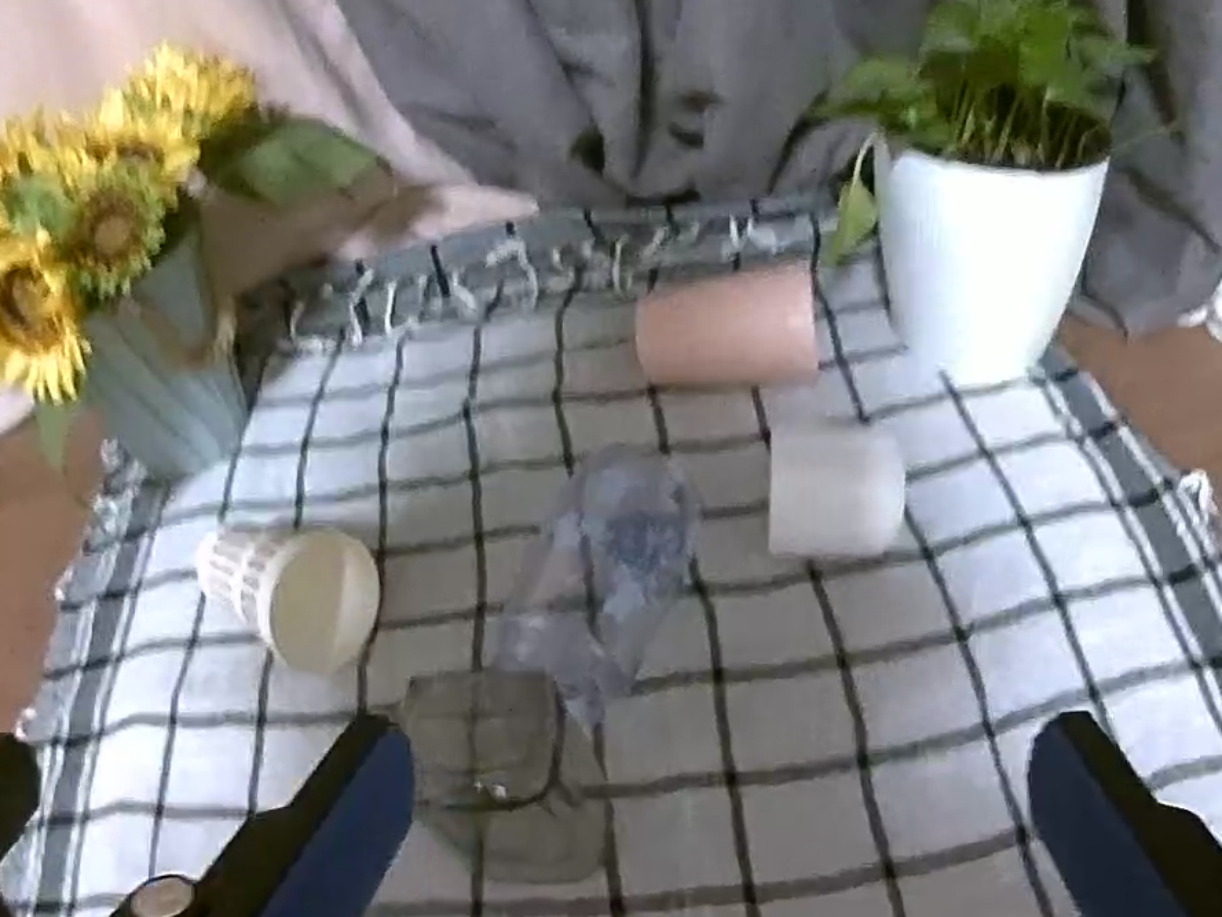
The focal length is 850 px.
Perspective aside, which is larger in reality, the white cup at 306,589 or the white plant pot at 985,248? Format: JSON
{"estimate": "white plant pot"}
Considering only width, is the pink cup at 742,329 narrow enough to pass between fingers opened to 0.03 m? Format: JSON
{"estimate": false}
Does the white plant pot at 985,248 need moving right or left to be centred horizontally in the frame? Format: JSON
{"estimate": "left"}
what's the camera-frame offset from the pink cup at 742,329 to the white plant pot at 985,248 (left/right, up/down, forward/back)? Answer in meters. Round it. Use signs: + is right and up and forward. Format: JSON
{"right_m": 0.13, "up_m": 0.04, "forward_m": -0.05}
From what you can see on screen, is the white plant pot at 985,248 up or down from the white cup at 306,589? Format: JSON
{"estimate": "up"}
